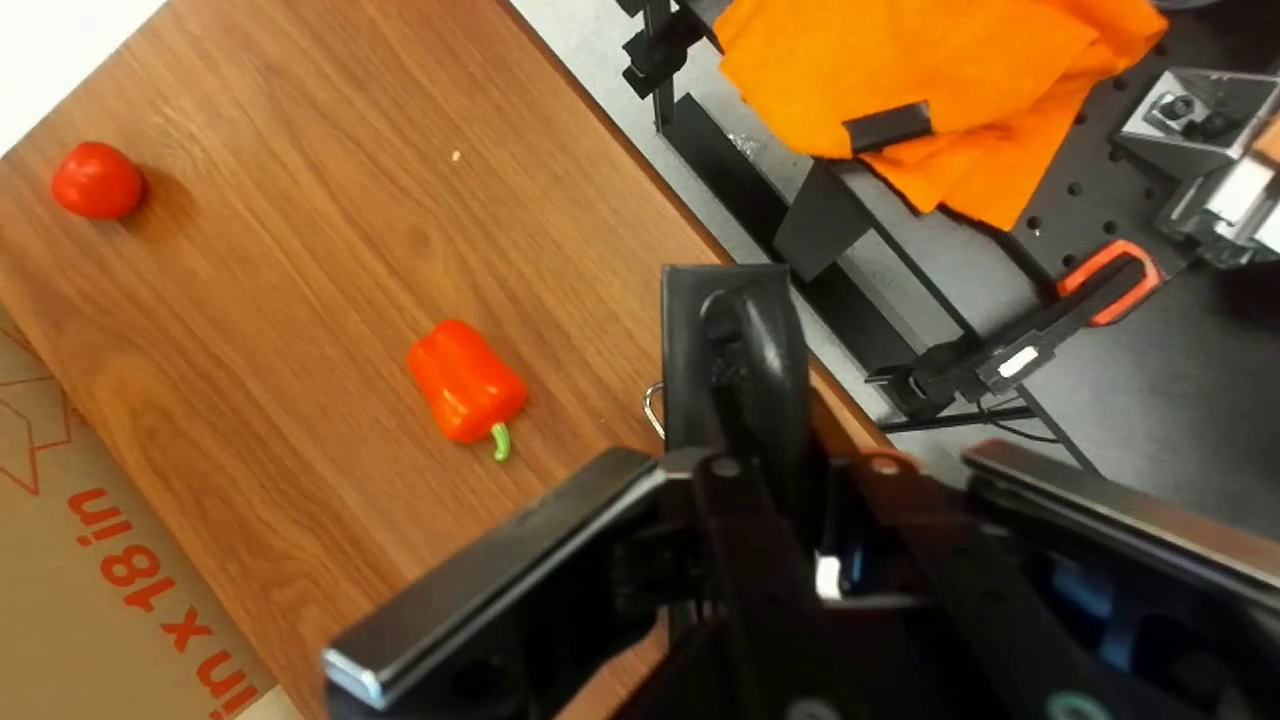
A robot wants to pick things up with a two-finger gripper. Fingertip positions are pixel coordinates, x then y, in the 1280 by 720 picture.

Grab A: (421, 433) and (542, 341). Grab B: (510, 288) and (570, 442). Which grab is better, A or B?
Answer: A

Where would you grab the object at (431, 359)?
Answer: [[427, 446], [529, 328]]

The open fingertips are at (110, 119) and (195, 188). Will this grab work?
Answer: No

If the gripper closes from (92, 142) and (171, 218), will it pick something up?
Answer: Yes

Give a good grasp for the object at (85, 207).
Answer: [[66, 236], [157, 125]]

